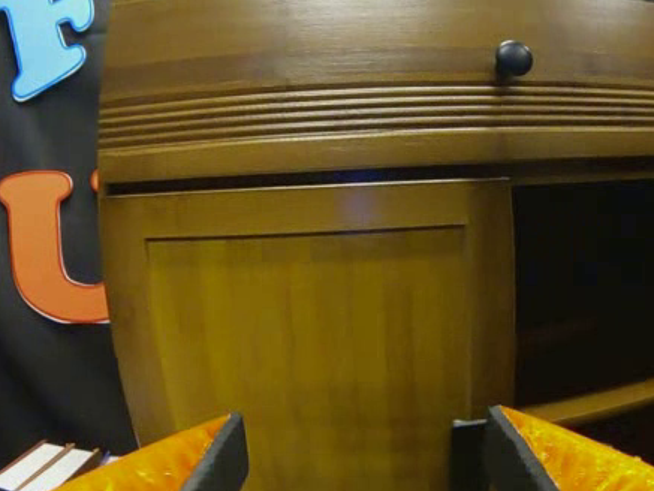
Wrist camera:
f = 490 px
- the shelf at (636, 389) depth estimate: 12.7 inches
- the cabinet at (427, 98) depth estimate: 10.7 inches
- the spot at (20, 440) depth estimate: 27.6 inches
